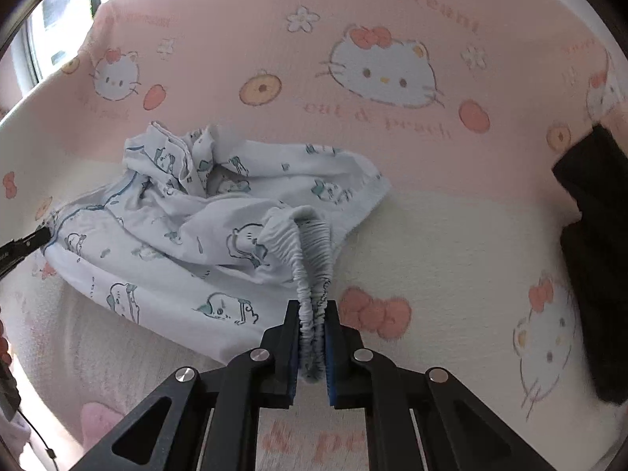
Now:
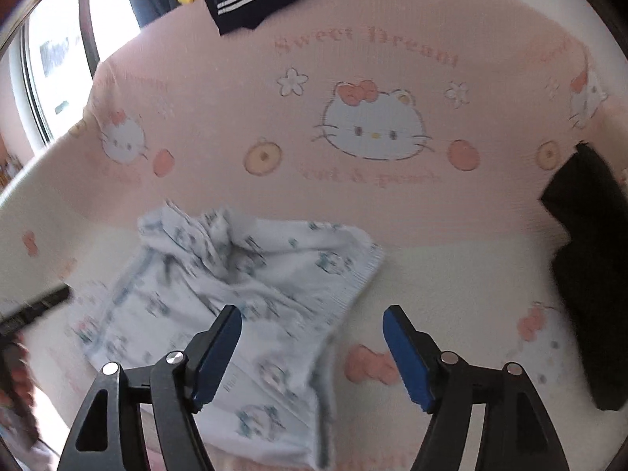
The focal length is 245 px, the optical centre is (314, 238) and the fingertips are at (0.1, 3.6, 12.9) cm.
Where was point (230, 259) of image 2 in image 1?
[211, 181]
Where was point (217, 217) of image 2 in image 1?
[202, 134]
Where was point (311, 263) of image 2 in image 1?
[304, 188]
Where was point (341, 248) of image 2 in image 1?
[339, 176]
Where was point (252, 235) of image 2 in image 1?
[240, 155]
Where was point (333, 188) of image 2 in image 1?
[334, 124]
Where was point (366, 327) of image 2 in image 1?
[363, 267]
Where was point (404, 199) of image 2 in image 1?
[411, 142]
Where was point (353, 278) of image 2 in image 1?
[352, 208]
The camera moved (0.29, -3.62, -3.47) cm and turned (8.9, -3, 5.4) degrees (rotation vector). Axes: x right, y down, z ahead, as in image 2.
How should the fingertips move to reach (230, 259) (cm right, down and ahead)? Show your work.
In image 1: (211, 181)
Lens distortion: too large to triangulate
Depth by eye ≈ 26.9 cm
Right of the camera ≈ -9.7 cm
Down from the camera ≈ 2.5 cm
Offset = (right, down, depth) - fingertips = (-9.7, 2.5, 26.9) - (0.1, 3.6, 12.9) = (-9.8, -1.1, 14.0) cm
Between the fingers? no
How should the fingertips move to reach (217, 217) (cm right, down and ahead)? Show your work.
In image 1: (202, 134)
Lens distortion: too large to triangulate
Depth by eye ≈ 27.9 cm
Right of the camera ≈ -11.8 cm
Down from the camera ≈ -2.5 cm
Offset = (right, down, depth) - fingertips = (-11.8, -2.5, 27.9) - (0.1, 3.6, 12.9) = (-11.9, -6.1, 15.0) cm
Between the fingers? no
